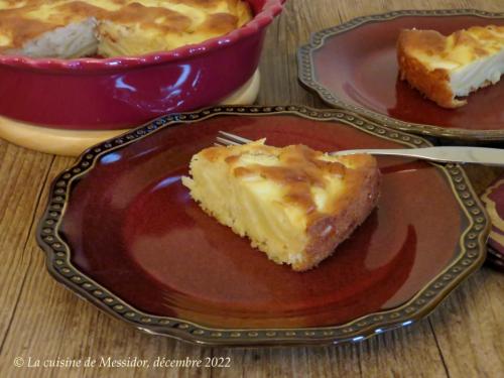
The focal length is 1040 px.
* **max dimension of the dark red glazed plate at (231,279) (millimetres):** 215
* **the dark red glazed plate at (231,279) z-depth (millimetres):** 497
